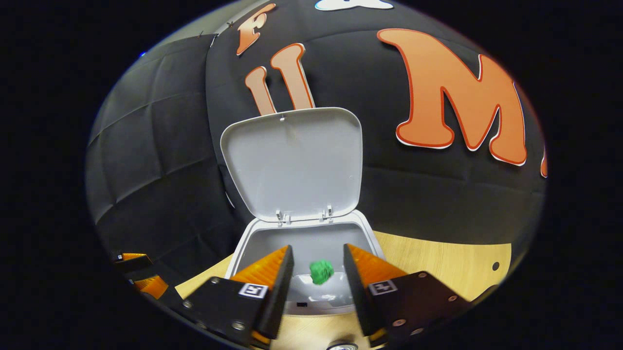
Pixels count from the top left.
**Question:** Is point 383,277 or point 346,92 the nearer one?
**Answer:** Point 383,277.

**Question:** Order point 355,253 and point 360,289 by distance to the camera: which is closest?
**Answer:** Point 360,289.

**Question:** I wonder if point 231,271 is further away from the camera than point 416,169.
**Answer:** No.

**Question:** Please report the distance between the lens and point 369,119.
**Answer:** 0.358 meters.

